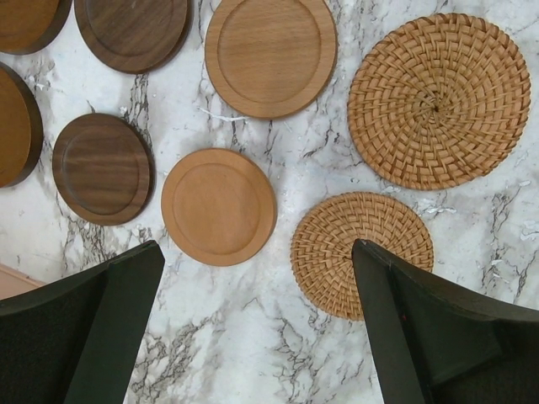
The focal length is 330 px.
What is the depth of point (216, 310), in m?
0.272
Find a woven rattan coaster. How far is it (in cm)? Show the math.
Pixel: (439, 103)
Edges: (412, 21), (465, 181)
Apparent span = sqrt((465 - 412)**2 + (181 - 21)**2) = 169 px
True span ~ 10.5 cm
Distance from the camera = focal length * true span / apparent span = 330 * 10.5 / 169 = 20.5 cm
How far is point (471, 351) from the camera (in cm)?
6.3
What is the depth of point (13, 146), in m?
0.268
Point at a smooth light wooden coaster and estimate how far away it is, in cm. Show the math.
Pixel: (217, 198)
Edges: (169, 174), (267, 239)
Apparent span = sqrt((267 - 169)**2 + (239 - 174)**2) = 118 px
True span ~ 8.9 cm
Distance from the camera = focal length * true span / apparent span = 330 * 8.9 / 118 = 24.9 cm
